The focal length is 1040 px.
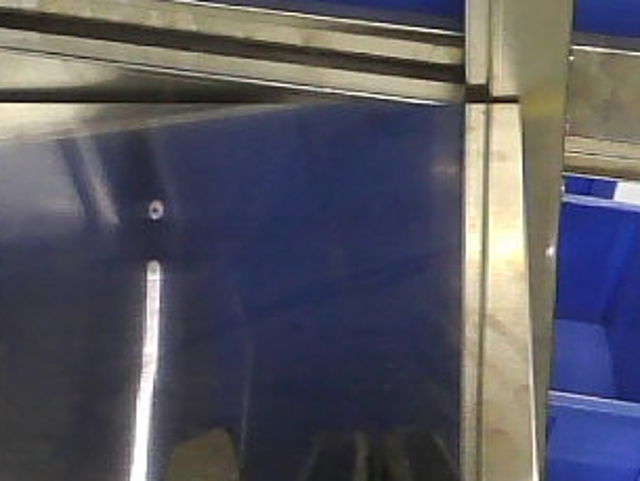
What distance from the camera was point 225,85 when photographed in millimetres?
678

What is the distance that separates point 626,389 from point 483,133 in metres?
0.74

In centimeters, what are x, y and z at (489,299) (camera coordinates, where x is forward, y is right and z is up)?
(49.4, 8.2, -2.8)

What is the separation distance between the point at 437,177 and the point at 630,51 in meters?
0.19

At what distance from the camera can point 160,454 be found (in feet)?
1.42

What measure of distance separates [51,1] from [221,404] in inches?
14.20

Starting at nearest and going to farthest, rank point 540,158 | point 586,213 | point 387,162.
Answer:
point 387,162, point 540,158, point 586,213

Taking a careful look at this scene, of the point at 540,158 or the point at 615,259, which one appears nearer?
the point at 540,158

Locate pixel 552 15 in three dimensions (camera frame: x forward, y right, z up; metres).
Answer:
(0.605, 0.137, 0.132)

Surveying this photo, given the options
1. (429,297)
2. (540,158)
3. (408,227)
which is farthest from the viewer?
(540,158)

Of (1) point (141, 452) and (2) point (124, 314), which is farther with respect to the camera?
(2) point (124, 314)

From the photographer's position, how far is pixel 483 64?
635 millimetres

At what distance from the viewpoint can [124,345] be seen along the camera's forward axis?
48.8 cm

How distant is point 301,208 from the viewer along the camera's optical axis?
0.57 m

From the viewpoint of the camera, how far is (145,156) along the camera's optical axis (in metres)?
0.62

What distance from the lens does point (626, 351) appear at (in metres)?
1.27

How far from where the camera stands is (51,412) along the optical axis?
455 millimetres

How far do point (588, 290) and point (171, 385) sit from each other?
1009mm

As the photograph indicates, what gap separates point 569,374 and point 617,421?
13.33 inches

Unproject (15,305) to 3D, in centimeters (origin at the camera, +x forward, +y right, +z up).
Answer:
(51.9, -14.9, -3.2)

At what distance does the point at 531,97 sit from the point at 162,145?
22.9 centimetres

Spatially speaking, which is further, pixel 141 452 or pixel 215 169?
pixel 215 169

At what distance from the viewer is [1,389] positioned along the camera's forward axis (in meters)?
0.47
